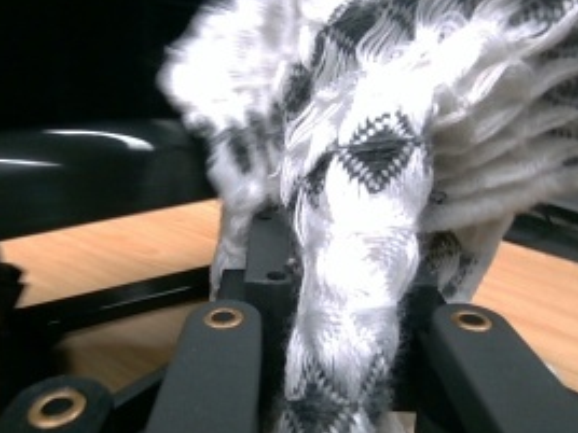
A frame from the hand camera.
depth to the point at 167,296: 0.393 metres.
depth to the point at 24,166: 0.146 metres.
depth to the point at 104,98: 1.524 metres.
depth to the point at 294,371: 0.070 metres.
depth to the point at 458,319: 0.074 metres.
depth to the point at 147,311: 0.381 metres.
